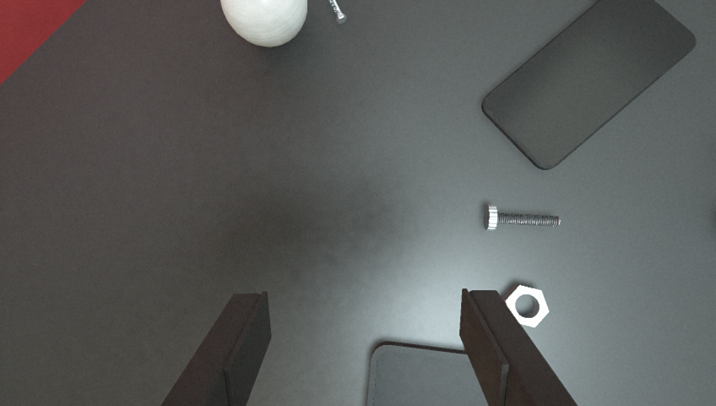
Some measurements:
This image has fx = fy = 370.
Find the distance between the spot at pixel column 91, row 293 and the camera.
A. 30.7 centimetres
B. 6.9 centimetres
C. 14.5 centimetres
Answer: A. 30.7 centimetres
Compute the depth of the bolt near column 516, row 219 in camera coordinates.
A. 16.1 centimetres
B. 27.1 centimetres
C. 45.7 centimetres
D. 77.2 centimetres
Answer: B. 27.1 centimetres
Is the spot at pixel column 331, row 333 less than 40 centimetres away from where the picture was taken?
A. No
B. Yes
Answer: B. Yes
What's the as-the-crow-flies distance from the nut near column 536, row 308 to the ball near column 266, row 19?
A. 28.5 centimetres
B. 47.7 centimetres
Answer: A. 28.5 centimetres
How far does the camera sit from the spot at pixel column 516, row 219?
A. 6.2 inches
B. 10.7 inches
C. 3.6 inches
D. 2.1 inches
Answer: B. 10.7 inches
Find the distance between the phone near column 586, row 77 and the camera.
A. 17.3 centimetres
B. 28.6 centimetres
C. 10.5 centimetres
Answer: B. 28.6 centimetres
